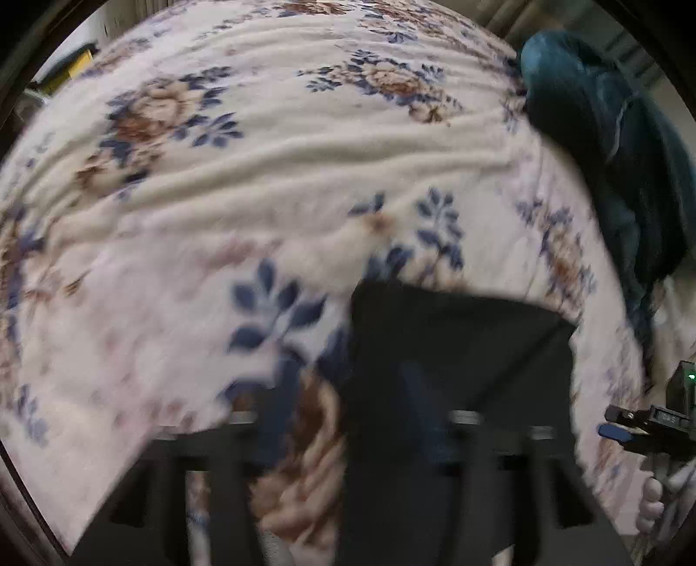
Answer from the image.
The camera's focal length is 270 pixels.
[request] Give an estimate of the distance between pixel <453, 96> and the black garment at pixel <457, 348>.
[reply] Around 41.5 cm
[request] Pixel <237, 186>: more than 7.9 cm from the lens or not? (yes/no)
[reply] Yes
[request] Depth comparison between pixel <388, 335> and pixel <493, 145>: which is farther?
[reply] Pixel <493, 145>
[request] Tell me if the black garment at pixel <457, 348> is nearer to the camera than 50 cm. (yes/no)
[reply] Yes
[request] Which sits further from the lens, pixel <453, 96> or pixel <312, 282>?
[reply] Pixel <453, 96>
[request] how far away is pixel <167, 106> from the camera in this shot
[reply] Around 17.1 cm
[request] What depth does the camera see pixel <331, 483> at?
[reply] Around 14.9 cm
